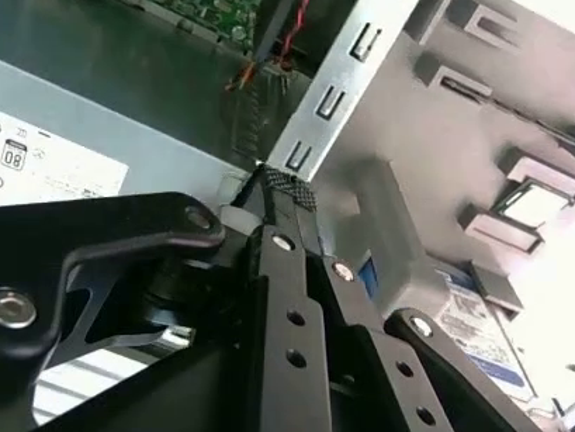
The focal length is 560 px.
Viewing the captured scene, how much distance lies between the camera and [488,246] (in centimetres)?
41.8

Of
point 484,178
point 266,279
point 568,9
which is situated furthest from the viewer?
point 484,178

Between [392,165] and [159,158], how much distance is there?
8.27 inches

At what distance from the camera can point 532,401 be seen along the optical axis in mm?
319

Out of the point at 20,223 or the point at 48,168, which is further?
the point at 48,168

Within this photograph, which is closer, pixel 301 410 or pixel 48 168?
pixel 301 410

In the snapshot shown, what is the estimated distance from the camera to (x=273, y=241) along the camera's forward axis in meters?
0.124

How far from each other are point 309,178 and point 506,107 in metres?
0.208

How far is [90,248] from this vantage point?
9.0 centimetres

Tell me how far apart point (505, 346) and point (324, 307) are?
10.87 inches

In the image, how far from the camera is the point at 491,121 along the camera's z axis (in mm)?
369

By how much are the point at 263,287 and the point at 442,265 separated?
1.100ft

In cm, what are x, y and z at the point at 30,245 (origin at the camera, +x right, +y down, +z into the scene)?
(-4.0, 0.5, 8.4)

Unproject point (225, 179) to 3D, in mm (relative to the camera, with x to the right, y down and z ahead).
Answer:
(-24, -14, 216)

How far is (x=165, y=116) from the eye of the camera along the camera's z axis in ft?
0.720

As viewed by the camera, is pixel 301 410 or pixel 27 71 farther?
pixel 27 71

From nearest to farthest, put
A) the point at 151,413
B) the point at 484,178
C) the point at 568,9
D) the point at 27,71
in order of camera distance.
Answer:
the point at 151,413 < the point at 27,71 < the point at 568,9 < the point at 484,178

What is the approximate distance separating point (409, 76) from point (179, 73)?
0.511 ft

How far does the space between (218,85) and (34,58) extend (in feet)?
0.315

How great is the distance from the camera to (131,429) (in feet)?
0.225

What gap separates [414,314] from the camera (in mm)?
128

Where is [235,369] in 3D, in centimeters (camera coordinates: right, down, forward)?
(-0.8, 2.5, 8.9)

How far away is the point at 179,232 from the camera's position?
0.107 m
